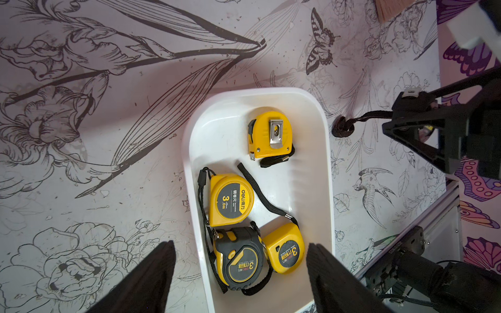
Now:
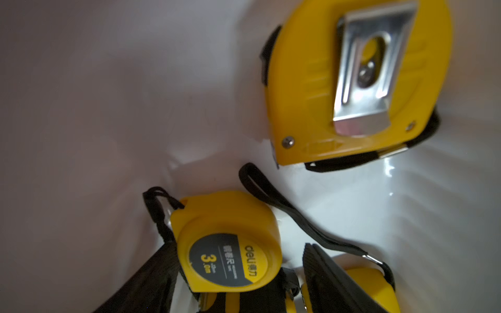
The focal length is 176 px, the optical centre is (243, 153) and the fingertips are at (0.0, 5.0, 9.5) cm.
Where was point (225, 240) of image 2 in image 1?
[234, 187]
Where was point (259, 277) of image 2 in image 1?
[245, 209]
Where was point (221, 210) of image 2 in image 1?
[234, 175]
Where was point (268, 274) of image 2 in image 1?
[249, 207]
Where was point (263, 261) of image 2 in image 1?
[248, 199]
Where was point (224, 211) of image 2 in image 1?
[235, 175]
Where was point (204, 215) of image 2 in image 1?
[228, 177]
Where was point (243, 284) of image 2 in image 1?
[237, 216]
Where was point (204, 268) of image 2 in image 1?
[222, 205]
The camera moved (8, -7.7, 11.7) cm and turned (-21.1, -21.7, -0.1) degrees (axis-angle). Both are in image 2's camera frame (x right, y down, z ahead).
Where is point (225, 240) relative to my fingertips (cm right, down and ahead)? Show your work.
Same point in image 1: (234, 187)
Lens distortion: small
Corrected for the turn = (234, 187) rotated by (21.1, 21.7, 0.1) degrees = (304, 121)
Shift in y = 121 - 240 = -119 px
Pixels from centre = 121 - 153 = -32 px
Depth = (focal length × move down - pixels from centre × move ahead) / shift = (176 × (-7.7) - (-32) × 11.7) / (-119) = (-1355.2 - (-374.4)) / (-119) = -980.8 / (-119) = 8.2 cm
Right of the camera ≈ -0.9 cm
Down from the camera ≈ 3.8 cm
From the fingertips = (right, down, depth) - fingertips = (-0.9, 3.8, 8.2) - (0.0, 5.0, 9.5) = (-0.9, -1.2, -1.3) cm
Is that point where the fingertips would close? maybe
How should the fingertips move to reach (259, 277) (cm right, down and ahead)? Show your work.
Same point in image 1: (245, 209)
Lens distortion: small
Corrected for the turn = (245, 209) rotated by (21.1, 21.7, 0.1) degrees = (314, 143)
Shift in y = 143 - 277 = -134 px
Pixels from centre = 143 - 153 = -10 px
Depth = (focal length × move down - pixels from centre × move ahead) / shift = (176 × (-7.7) - (-10) × 11.7) / (-134) = (-1355.2 - (-117)) / (-134) = -1238.2 / (-134) = 9.2 cm
Right of the camera ≈ 0.9 cm
Down from the camera ≈ 6.1 cm
From the fingertips = (right, down, depth) - fingertips = (0.9, 6.1, 9.2) - (0.0, 5.0, 9.5) = (0.9, 1.1, -0.3) cm
Is that point where the fingertips would close? yes
